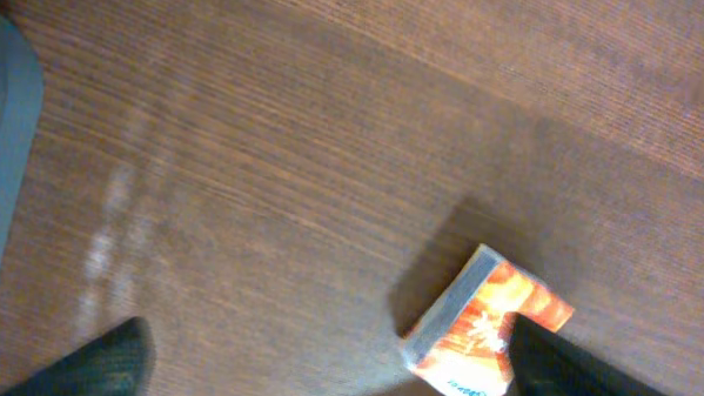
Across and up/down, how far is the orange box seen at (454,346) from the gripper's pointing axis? 6.3 centimetres to the right, 7.5 centimetres down
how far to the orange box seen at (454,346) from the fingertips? 11.8 centimetres
